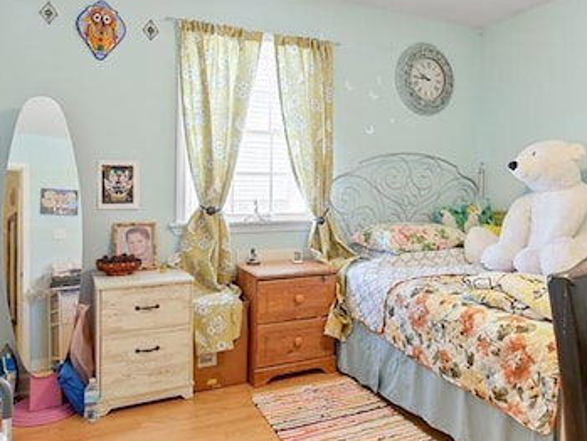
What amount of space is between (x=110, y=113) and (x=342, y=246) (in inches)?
67.5

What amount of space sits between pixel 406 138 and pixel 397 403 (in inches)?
77.3

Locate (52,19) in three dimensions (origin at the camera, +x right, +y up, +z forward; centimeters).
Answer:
(-135, 114, 293)

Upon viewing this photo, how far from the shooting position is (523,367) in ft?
6.21

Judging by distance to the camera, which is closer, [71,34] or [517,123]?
[71,34]

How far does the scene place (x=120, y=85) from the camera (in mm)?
3110

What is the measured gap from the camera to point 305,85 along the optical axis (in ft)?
11.3

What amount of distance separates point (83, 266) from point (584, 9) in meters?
3.52

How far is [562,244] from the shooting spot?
283cm

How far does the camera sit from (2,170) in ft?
9.58

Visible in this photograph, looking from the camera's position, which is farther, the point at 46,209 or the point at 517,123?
the point at 517,123

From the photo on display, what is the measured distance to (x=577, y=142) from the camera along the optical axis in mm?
3172

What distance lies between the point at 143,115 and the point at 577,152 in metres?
2.68

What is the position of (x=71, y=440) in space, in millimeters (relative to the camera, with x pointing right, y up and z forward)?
(-1014, -1006, 2600)

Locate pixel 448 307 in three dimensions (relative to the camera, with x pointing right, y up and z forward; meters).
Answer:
(0.74, -0.40, 2.37)

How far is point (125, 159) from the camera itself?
317 cm

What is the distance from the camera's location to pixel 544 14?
3.37 meters

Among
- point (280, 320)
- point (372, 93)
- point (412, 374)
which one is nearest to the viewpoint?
point (412, 374)

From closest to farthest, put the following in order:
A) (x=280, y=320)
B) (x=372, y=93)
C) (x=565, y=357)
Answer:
(x=565, y=357), (x=280, y=320), (x=372, y=93)

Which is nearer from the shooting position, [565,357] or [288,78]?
[565,357]

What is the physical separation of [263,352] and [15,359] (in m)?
1.30

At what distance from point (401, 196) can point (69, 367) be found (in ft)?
7.92

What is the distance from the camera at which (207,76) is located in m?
3.20
